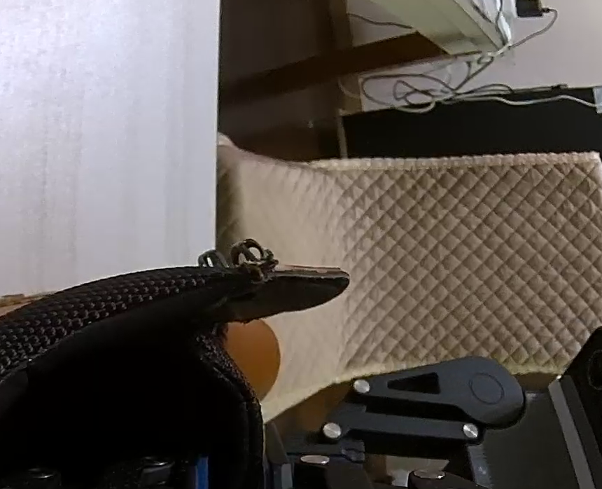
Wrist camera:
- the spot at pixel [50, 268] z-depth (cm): 25
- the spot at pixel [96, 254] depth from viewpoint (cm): 28
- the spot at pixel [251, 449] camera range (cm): 10
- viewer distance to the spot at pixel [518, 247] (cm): 93
